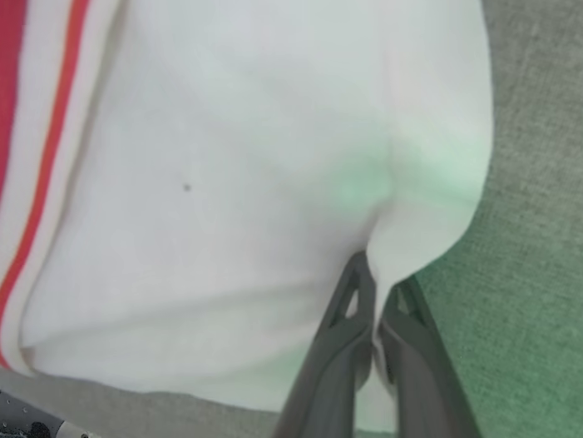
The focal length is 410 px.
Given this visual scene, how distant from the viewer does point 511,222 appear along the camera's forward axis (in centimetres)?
8.1

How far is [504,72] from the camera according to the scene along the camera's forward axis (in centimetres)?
7.3

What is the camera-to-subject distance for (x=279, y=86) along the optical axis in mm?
88

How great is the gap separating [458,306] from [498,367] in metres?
0.018

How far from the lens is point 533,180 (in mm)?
77

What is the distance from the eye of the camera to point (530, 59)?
2.81 inches

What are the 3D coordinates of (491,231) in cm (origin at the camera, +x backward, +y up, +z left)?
(-8.3, -0.3, -4.3)

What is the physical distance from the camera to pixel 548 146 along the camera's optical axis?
7.5 centimetres

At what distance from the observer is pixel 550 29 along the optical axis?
69 mm

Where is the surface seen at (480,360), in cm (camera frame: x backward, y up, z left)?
(-9.1, -3.3, -4.3)

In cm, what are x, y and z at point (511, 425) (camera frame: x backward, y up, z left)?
(-9.3, -5.0, -5.2)

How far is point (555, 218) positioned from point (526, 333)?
2.7cm

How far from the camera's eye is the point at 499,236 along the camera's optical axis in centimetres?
8.2

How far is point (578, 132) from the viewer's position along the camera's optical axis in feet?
0.237

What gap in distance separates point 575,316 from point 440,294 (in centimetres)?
2.9
